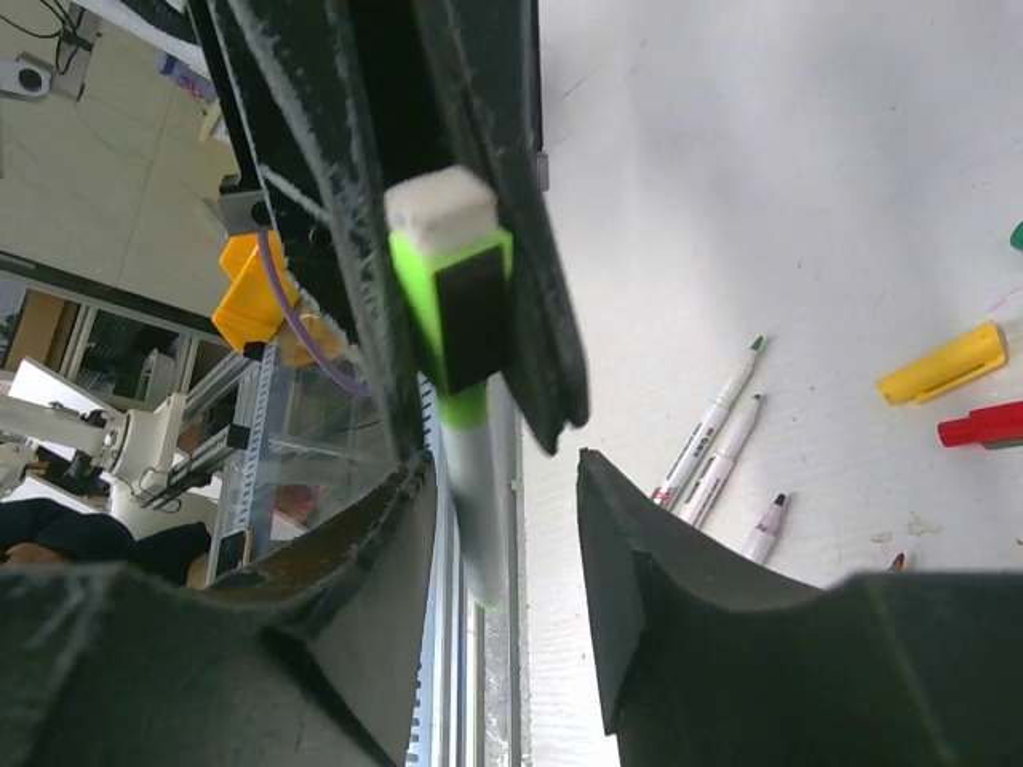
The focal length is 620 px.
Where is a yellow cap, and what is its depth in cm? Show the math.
Pixel: (975, 352)
Edges: (935, 352), (953, 387)
Size in the image = √((953 − 935)² + (387 − 352)²) = 39 px
True size ≈ 1.4 cm
Distance = focal length × true size ÷ size in the image = 620 × 1.4 ÷ 39 = 22.3 cm
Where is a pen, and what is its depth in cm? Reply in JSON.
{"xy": [720, 408], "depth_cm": 28.6}
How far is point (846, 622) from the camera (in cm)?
3.6
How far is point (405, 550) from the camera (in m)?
0.099
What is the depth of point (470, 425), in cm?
10.2
